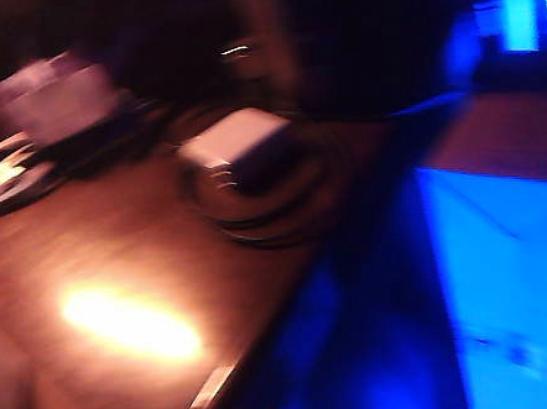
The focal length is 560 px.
**Camera distance of the point at 187,333? Tell me briefly.**
15.3 inches or so.

**Find the distance between the white adapter and the camera. Tell me briefly.**
About 20.6 inches from the camera.

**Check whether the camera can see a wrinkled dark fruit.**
No.

